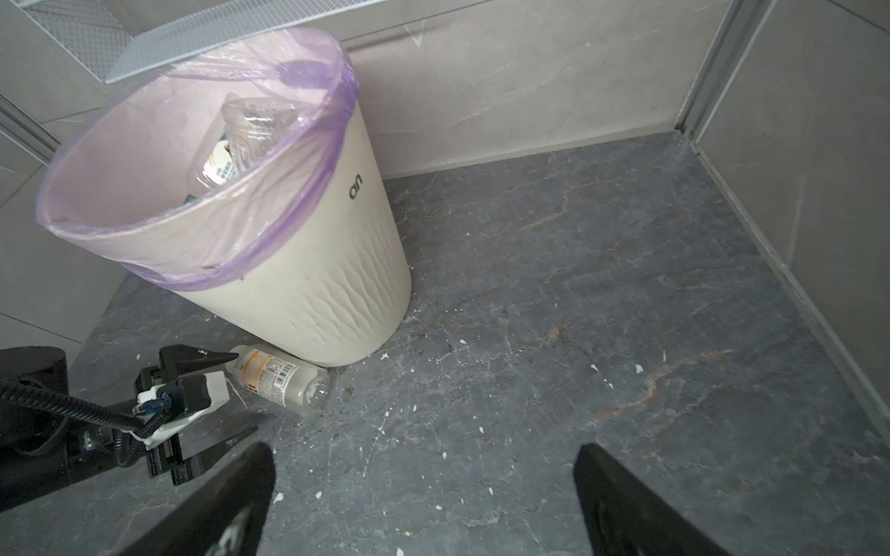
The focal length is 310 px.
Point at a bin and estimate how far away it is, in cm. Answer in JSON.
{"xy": [282, 251], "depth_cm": 24.3}
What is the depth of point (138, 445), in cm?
30.0
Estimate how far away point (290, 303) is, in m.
0.290
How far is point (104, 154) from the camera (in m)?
0.301
